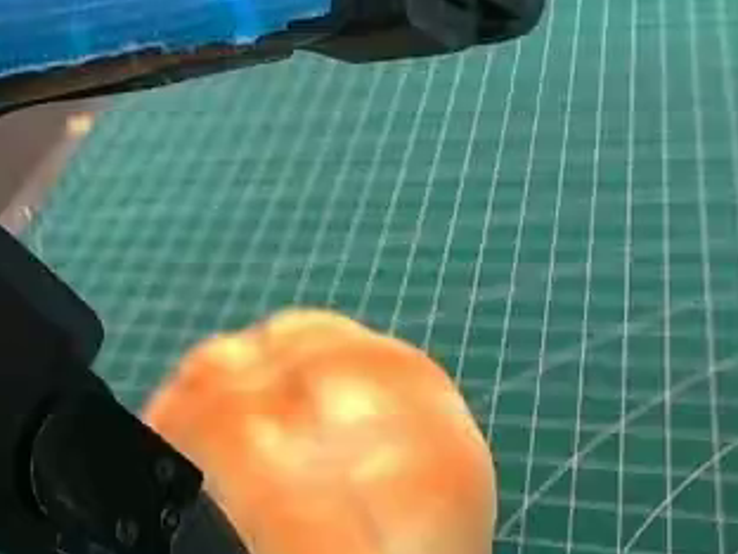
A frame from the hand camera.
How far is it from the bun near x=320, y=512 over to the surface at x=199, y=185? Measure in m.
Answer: 0.167
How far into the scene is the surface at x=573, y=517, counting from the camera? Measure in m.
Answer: 0.202
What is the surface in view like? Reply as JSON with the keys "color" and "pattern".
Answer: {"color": "green", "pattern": "pale grid lines"}
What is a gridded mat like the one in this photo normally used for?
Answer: It is normally used to protect a work surface while cutting and to help line up materials.
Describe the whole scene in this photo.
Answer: A rounded, orange-brown object that looks like a bread bun sits close to the camera, slightly out of focus. Black gripper parts come in from the left and the top, and something bright blue shows at the top left. Behind it all is a green surface marked with pale grid lines.
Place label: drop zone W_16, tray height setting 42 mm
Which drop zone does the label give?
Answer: W_16
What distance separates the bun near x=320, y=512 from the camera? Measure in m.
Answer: 0.161
